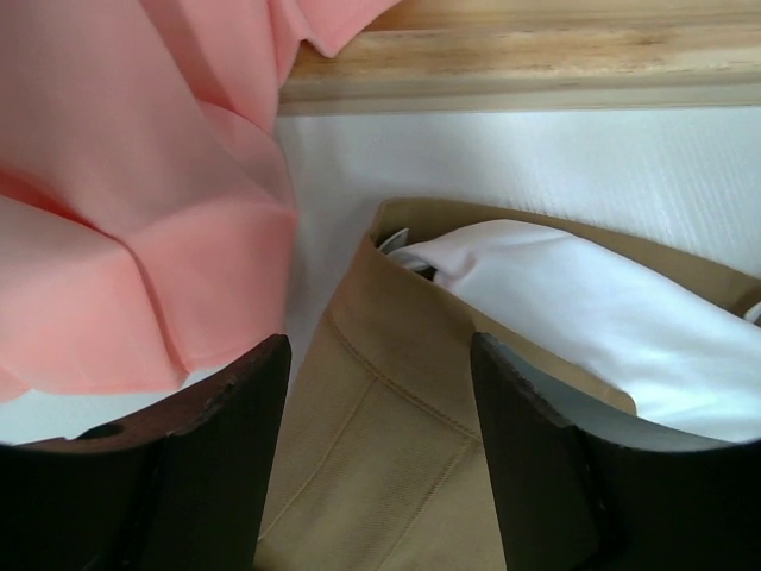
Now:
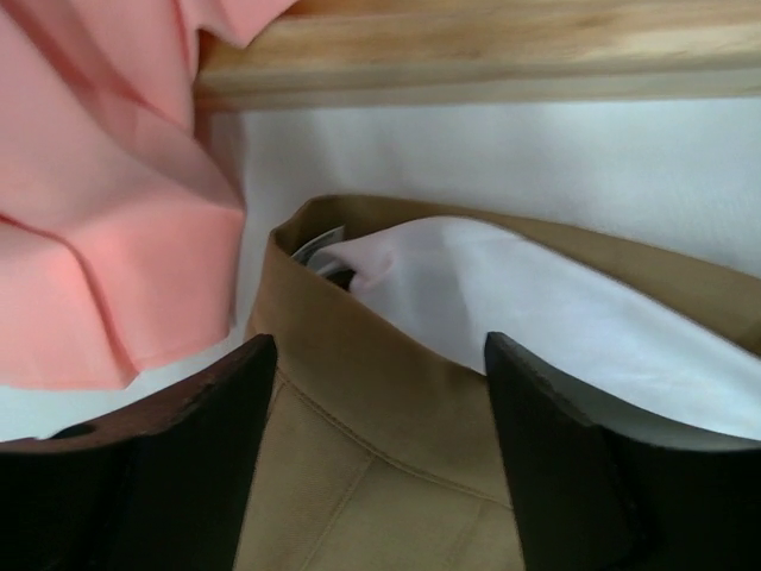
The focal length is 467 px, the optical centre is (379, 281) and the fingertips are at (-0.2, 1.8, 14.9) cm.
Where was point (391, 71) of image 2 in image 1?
[467, 81]
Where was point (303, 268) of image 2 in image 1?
[393, 263]
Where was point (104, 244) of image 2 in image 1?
[165, 245]
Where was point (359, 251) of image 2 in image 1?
[438, 249]
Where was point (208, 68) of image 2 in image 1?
[295, 76]
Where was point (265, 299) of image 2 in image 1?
[347, 293]
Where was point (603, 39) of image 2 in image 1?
[661, 55]
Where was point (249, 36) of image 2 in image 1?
[338, 46]
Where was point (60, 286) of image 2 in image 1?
[116, 288]
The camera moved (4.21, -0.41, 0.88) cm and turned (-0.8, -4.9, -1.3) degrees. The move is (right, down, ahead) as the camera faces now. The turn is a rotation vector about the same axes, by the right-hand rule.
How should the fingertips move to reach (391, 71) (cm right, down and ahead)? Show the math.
In image 1: (467, 81)
Lens distortion: small
With the camera's turn undone = (467, 81) rotated by (0.8, 4.9, 1.3) degrees = (515, 72)
Disparity in x = 515 - 391 = 124 px
Pixels from centre = 515 - 379 = 136 px
Depth = (focal length * move right - pixels from centre * move ahead) / disparity = (467 * 4.21 - 136 * 0.88) / 124 = (1966.07 - 119.68) / 124 = 1846.39 / 124 = 14.9 cm
Right of the camera = (x - centre x) * depth / focal length = (391 - 379) * 14.9 / 467 = 0.4 cm
Down from the camera = (y - centre y) * depth / focal length = (71 - 281) * 14.9 / 467 = -6.7 cm
From the fingertips = (right, down, depth) - fingertips = (0.4, -6.7, 14.9) - (-0.2, 1.8, 14.9) = (0.6, -8.5, 0.0) cm
Between the fingers? no
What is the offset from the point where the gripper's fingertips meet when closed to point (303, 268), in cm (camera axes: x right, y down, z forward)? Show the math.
In image 1: (393, 263)
Lens distortion: small
With the camera's turn undone = (393, 263) rotated by (0.8, 4.9, 1.3) degrees = (434, 257)
Disparity in x = 434 - 303 = 131 px
Pixels from centre = 434 - 379 = 55 px
Depth = (focal length * move right - pixels from centre * move ahead) / disparity = (467 * 4.21 - 55 * 0.88) / 131 = (1966.07 - 48.4) / 131 = 1917.67 / 131 = 14.6 cm
Right of the camera = (x - centre x) * depth / focal length = (303 - 379) * 14.6 / 467 = -2.4 cm
Down from the camera = (y - centre y) * depth / focal length = (268 - 281) * 14.6 / 467 = -0.4 cm
From the fingertips = (right, down, depth) - fingertips = (-2.4, -0.4, 14.6) - (-0.2, 1.8, 14.9) = (-2.2, -2.2, -0.3) cm
Between the fingers? no
